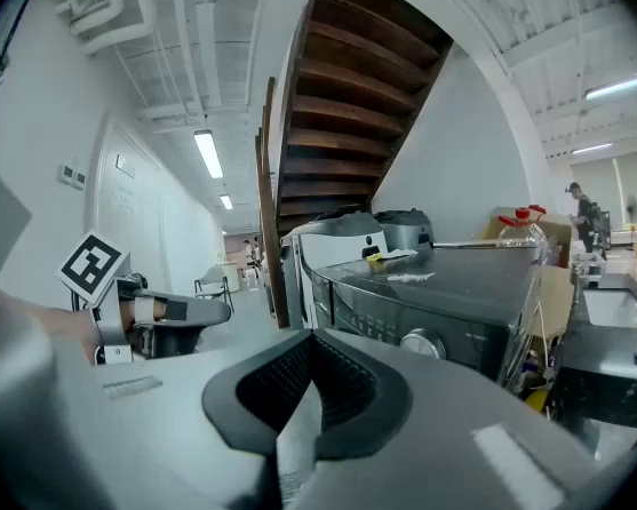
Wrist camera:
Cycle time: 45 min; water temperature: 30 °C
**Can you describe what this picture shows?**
It is a wide-angle view from a gripper in a white-walled indoor space, with an appliance-like machine ahead, the underside of a staircase above it, and a few people in the background.

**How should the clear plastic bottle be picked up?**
Grip it gently around its body so the thin plastic isn't crushed.

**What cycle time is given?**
The cycle time given is 45 min.

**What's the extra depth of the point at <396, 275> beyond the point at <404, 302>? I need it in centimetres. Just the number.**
15.0

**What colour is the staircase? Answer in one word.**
Brown

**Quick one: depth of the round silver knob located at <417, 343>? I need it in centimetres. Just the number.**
19.2

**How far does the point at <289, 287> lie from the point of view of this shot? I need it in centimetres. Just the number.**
120.3

